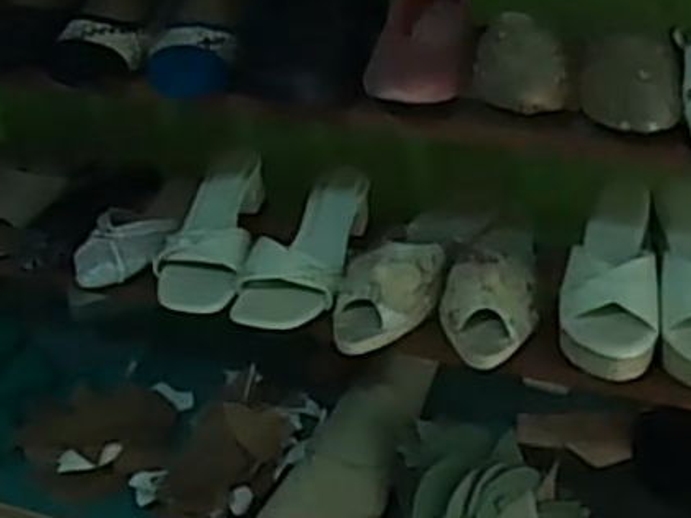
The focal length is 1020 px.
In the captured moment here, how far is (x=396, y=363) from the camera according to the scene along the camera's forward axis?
116.8 centimetres

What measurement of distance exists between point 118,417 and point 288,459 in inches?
8.98

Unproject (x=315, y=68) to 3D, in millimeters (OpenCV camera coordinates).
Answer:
(-24, -155, 827)

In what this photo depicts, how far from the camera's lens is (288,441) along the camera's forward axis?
1.162m

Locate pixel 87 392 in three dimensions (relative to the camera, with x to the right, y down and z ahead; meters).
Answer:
(-0.321, 0.167, 1.257)

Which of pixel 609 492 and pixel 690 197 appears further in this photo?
pixel 609 492

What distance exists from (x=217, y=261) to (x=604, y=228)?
1.217ft

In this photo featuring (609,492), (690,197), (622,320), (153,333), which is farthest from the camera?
(153,333)

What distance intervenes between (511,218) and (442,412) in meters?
0.251

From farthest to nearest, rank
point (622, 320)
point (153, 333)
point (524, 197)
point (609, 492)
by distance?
point (153, 333) → point (609, 492) → point (524, 197) → point (622, 320)

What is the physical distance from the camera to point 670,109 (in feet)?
2.534

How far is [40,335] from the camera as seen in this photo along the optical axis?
1.365 meters

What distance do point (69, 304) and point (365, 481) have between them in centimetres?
52.7

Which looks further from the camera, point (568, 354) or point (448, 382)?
point (448, 382)

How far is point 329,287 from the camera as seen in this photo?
98.6 centimetres

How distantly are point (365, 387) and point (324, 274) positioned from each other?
0.676 feet

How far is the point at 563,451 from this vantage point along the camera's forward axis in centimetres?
113.9

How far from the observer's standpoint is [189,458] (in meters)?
1.143

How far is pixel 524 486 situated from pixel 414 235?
282 millimetres

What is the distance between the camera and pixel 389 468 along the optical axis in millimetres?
1080

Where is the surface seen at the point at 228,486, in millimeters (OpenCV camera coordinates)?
(-128, 249, 1114)

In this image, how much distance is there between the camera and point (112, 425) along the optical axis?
3.925ft
